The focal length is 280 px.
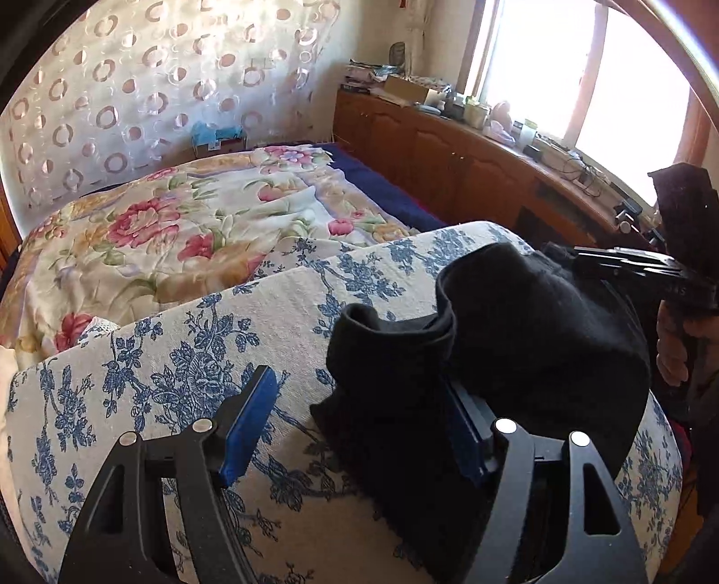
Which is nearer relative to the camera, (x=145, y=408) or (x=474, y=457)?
(x=474, y=457)

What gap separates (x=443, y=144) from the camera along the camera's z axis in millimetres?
1145

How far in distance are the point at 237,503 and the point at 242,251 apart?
0.523 metres

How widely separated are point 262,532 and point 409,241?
0.227 meters

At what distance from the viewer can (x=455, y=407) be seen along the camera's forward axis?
84 mm

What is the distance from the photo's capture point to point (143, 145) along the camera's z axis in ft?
3.442

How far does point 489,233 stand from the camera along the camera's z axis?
0.883ft

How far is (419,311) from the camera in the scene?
177mm

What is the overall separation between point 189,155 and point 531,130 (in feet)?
6.265

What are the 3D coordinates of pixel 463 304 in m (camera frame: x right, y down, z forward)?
(0.051, 0.001, 0.121)

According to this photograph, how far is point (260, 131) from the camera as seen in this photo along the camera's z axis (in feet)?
4.745

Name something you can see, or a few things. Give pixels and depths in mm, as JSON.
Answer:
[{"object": "blue-flowered cushion", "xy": [188, 360], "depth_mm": 130}]

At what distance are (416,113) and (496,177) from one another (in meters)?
0.560

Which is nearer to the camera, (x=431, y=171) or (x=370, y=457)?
(x=370, y=457)

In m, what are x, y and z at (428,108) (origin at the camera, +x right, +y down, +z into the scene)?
(0.399, -1.029, 1.175)

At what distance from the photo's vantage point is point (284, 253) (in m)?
0.532

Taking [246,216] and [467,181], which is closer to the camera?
[246,216]

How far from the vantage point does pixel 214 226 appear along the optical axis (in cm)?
60.8
